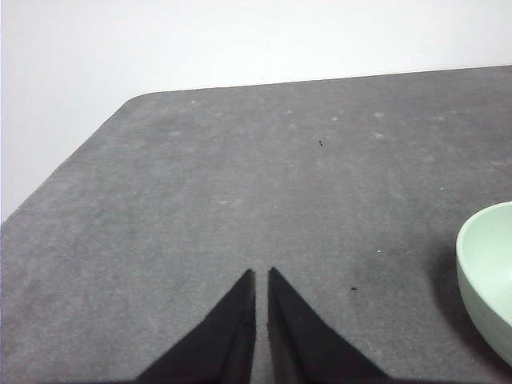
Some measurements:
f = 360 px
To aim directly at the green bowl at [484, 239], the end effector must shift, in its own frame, down.
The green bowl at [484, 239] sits 9.5 inches from the camera.
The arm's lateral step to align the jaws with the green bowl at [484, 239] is 5.7 inches to the right.
